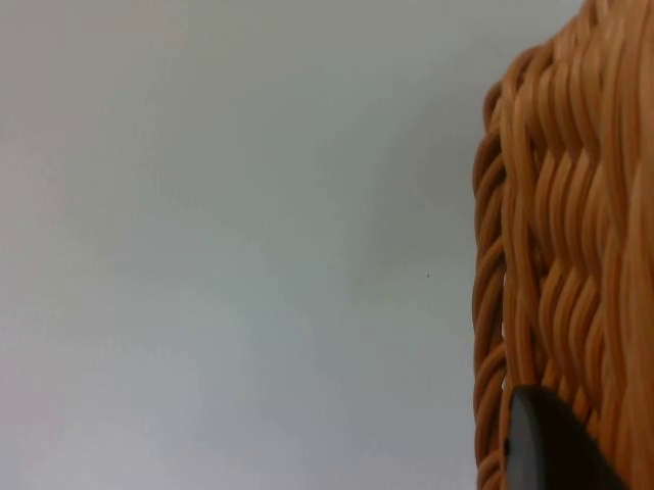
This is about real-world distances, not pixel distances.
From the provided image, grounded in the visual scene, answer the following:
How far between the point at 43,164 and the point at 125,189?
3.6cm

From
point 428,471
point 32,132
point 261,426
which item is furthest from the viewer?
point 428,471

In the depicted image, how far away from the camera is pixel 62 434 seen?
0.279m

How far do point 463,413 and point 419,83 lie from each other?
0.210 m

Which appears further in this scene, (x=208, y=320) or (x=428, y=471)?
(x=428, y=471)

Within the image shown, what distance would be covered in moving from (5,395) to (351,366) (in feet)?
0.571

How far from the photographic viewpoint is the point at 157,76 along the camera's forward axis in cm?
31.0

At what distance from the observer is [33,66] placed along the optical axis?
0.282m

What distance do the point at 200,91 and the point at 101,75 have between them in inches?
1.88

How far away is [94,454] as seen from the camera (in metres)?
0.286

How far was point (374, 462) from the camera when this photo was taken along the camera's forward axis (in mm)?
363

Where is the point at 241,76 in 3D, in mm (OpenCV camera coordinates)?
(-47, -96, 333)

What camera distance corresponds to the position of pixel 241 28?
1.098ft

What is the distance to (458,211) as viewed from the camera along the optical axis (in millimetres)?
403

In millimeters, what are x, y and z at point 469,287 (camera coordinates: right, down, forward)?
(90, 20, 405)

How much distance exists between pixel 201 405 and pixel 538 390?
0.691 feet

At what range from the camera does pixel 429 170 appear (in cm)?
39.4

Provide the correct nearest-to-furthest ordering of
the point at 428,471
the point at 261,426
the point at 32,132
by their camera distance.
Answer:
the point at 32,132
the point at 261,426
the point at 428,471

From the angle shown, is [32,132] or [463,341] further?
[463,341]

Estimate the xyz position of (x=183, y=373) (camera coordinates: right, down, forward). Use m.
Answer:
(-0.072, 0.057, 0.309)

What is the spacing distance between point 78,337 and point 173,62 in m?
0.141

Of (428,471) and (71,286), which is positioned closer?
(71,286)

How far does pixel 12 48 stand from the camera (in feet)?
0.913
